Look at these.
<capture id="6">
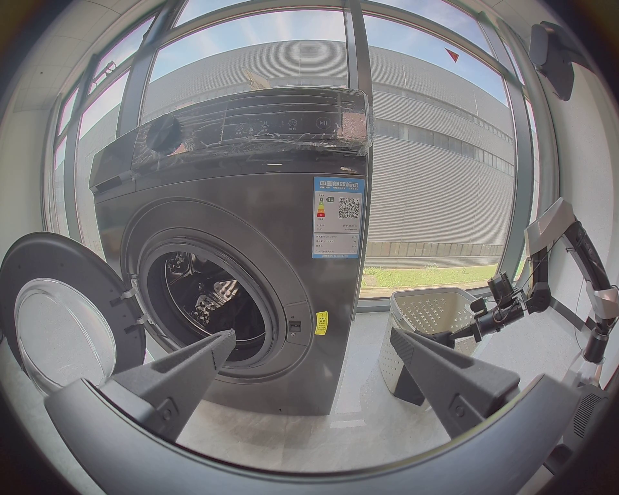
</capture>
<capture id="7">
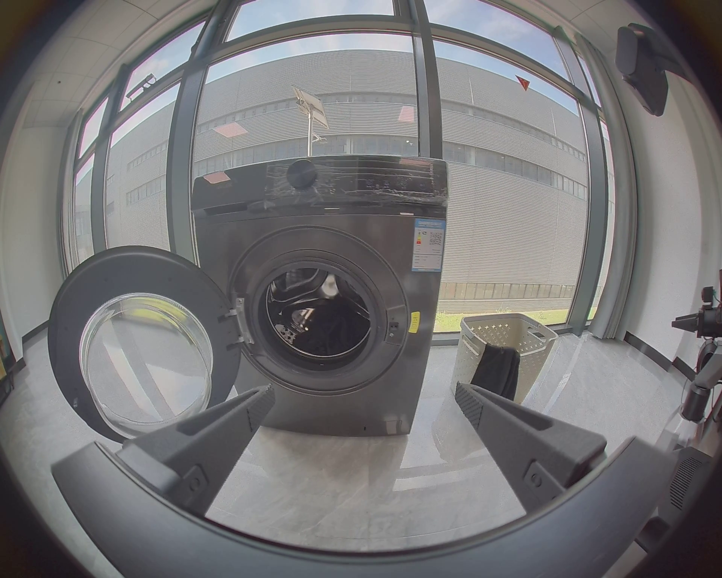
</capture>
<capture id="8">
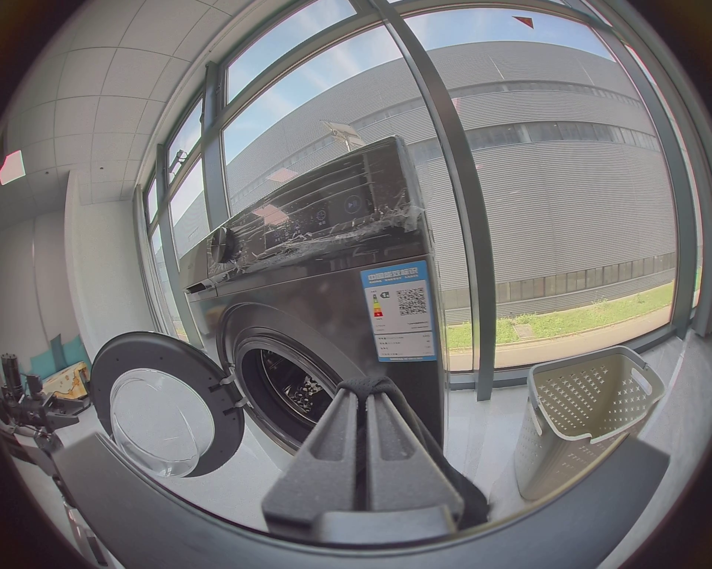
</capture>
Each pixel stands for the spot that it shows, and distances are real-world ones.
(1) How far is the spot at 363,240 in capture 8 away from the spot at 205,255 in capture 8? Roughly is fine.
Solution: 34 cm.
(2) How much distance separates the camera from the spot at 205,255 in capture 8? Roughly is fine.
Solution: 32 cm.
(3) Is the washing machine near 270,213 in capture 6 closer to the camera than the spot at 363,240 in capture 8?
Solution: No.
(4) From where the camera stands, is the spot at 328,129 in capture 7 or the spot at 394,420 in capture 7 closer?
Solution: The spot at 394,420 in capture 7.
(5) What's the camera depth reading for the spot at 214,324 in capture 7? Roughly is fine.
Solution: 38 cm.
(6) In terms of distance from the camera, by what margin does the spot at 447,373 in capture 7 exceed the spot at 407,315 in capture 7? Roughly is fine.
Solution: 47 cm.
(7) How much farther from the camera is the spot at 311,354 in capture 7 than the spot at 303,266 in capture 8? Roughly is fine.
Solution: 35 cm.
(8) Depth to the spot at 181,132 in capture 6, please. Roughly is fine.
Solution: 18 cm.
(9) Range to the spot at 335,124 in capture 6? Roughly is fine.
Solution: 18 cm.
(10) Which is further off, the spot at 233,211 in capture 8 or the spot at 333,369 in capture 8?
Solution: The spot at 233,211 in capture 8.
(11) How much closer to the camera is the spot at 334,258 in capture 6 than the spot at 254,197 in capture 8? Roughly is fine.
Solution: 88 cm.
